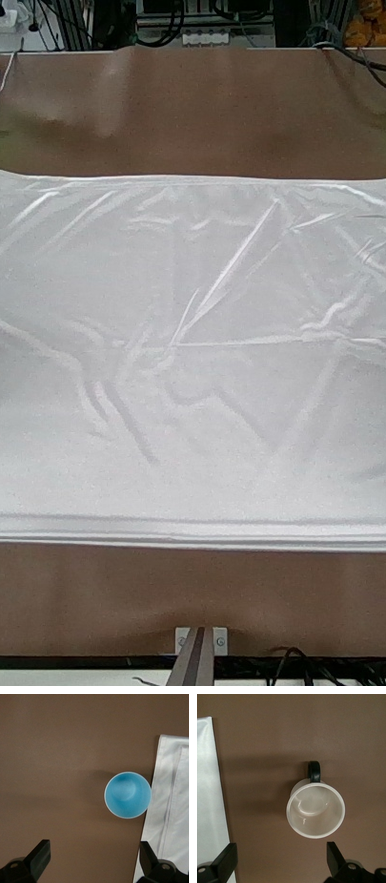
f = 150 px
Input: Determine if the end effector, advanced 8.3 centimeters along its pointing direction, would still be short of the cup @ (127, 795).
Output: Yes
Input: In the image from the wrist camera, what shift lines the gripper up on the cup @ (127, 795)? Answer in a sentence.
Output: Pointing the fingers straight at the cup @ (127, 795) calls for a shift of 5.9 centimeters to the right and 3.7 centimeters up.
